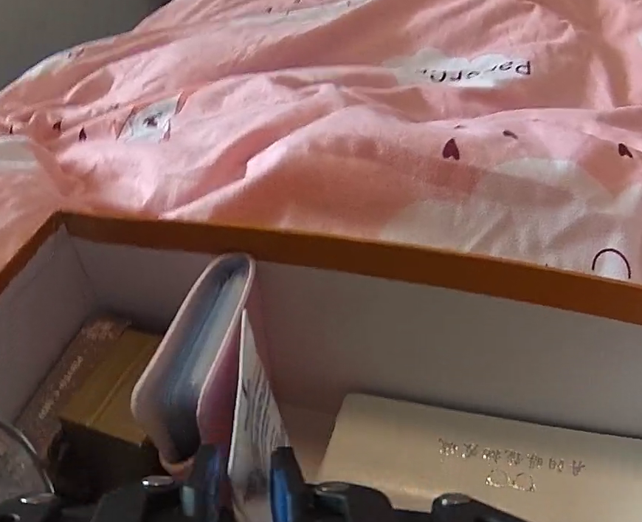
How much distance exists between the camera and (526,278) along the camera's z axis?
0.178 m

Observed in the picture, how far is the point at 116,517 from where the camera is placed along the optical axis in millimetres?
76

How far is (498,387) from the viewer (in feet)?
0.715

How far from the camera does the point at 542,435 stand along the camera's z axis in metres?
0.219

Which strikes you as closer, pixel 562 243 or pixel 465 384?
pixel 465 384

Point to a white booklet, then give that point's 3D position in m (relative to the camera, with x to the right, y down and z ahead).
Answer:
[499,481], at (0.076, 0.088, 0.207)

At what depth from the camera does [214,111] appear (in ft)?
1.559

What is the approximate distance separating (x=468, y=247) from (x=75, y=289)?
8.20 inches

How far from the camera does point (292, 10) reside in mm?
734

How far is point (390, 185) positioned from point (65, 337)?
192mm

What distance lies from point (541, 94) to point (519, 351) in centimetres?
36.7

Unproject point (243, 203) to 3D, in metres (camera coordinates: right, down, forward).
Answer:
(-0.045, -0.034, 0.322)

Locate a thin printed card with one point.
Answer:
(255,415)

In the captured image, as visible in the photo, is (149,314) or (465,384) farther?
(149,314)

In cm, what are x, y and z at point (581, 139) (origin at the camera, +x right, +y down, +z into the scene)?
(15.9, -7.7, 30.5)

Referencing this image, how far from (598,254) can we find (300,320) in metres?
0.176

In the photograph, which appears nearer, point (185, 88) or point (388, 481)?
point (388, 481)

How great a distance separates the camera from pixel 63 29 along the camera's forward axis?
1.568 metres

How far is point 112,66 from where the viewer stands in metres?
0.620
